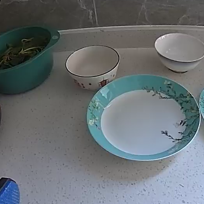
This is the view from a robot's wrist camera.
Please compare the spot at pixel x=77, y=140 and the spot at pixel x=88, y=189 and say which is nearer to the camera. the spot at pixel x=88, y=189
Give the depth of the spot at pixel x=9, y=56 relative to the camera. 51.5 cm
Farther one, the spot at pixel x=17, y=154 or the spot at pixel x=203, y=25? the spot at pixel x=203, y=25
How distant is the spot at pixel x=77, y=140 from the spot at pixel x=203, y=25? 41.0 cm
